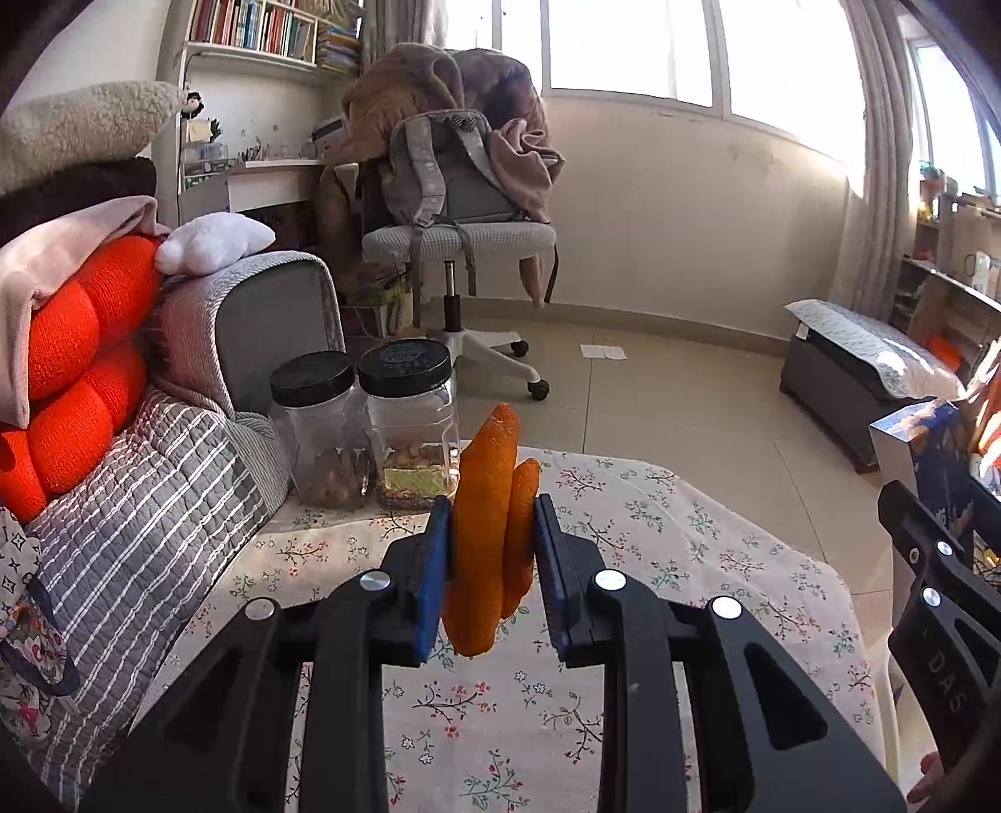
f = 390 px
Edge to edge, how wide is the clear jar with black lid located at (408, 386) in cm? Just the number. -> 8.9
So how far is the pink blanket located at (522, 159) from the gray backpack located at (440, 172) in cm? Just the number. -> 21.1
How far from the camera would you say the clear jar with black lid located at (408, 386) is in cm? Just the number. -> 33.2
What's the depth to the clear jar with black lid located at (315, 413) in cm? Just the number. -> 34.3
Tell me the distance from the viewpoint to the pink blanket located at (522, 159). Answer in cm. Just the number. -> 83.0
